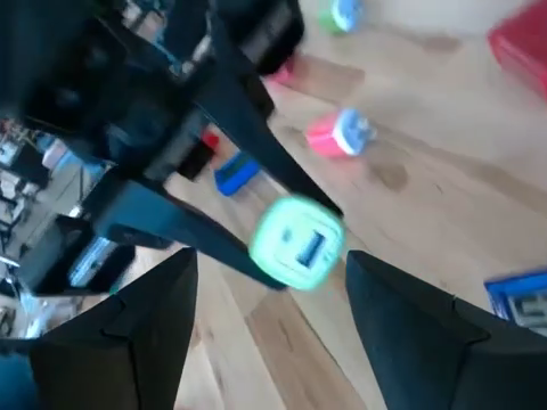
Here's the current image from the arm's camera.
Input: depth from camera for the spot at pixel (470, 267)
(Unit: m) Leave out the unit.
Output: 0.202
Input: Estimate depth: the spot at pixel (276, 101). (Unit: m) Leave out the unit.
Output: 0.423
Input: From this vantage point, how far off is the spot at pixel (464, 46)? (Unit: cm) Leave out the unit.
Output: 28.1
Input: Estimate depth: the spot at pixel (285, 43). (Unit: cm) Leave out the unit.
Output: 19.6
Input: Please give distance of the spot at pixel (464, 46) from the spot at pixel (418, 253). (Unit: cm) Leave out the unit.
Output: 16.4
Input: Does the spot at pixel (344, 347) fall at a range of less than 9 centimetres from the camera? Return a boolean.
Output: False
